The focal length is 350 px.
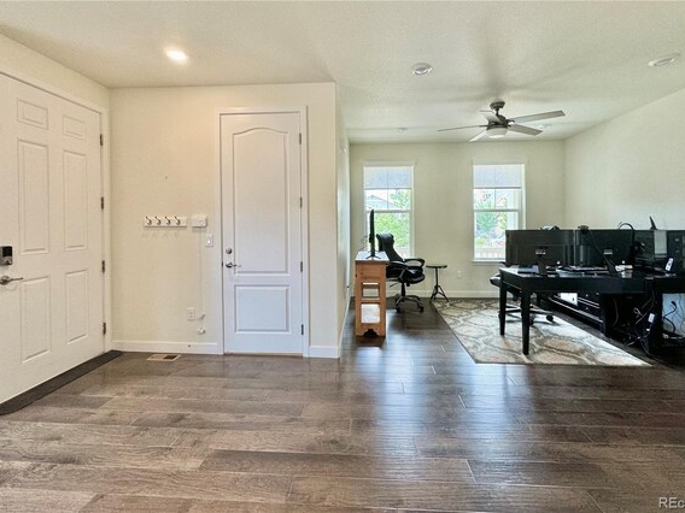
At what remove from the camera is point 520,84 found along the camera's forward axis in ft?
11.4

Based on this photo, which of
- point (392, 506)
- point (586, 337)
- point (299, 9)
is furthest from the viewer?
point (586, 337)

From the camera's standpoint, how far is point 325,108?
10.9 ft

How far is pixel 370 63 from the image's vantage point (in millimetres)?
2944

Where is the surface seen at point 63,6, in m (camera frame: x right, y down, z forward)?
(-1.74, -1.56, 2.22)

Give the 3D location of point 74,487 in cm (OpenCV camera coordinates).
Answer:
(-127, 109, 168)

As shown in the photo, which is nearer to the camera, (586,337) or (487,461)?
(487,461)

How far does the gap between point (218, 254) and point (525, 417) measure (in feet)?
9.50

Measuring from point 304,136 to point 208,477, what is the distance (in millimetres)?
2751

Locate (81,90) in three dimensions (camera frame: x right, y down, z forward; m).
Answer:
(-2.33, -1.49, 3.18)

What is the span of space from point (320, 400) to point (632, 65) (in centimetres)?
390

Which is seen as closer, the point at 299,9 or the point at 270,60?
the point at 299,9

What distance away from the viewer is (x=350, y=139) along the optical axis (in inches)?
226

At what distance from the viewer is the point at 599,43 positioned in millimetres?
2637

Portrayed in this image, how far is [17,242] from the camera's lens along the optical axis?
2.64 metres

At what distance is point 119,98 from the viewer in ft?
11.5

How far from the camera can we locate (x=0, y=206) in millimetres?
2514

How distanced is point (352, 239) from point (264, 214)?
9.97 feet

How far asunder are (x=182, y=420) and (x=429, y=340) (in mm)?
2533

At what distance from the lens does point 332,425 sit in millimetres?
2153

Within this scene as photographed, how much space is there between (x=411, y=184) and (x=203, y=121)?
379cm

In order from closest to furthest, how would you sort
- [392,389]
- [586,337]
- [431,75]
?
[392,389], [431,75], [586,337]
